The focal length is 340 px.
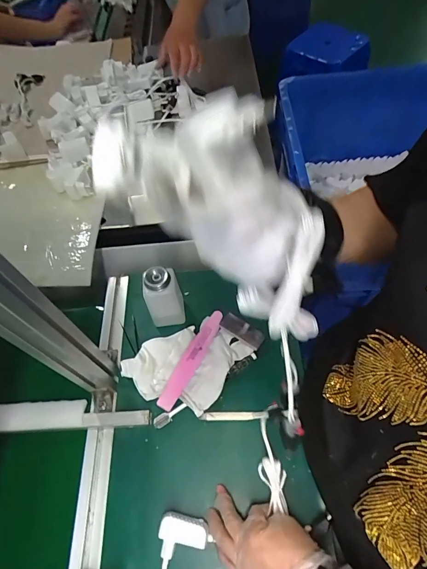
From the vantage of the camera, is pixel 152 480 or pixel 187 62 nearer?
pixel 152 480

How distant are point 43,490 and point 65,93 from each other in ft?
2.91

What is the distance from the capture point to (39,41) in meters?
1.31

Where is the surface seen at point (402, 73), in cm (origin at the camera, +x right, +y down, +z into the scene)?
(49.4, -55.3, 89.4)

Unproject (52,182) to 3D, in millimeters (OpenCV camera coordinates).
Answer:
(-334, -212, 711)

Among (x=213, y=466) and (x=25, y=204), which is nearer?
(x=213, y=466)

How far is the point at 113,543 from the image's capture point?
0.44 meters

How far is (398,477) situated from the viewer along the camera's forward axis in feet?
0.79

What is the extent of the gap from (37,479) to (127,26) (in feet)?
5.84

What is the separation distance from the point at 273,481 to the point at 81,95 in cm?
87.0

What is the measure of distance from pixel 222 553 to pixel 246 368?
9.33 inches

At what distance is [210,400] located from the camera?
518mm

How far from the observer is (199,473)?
0.49m

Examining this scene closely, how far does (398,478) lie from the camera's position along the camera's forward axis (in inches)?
9.44

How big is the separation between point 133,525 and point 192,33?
3.282 ft

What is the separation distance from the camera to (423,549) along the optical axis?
0.21 meters

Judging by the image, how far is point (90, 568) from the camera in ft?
1.42

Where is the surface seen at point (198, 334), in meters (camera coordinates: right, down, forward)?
(-0.026, 0.083, 0.566)

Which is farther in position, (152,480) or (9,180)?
(9,180)

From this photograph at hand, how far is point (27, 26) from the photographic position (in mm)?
1229

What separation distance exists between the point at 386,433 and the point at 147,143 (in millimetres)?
264

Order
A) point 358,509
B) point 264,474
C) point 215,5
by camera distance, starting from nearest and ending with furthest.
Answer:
point 358,509
point 264,474
point 215,5

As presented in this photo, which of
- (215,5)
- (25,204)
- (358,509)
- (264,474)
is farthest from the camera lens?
(215,5)
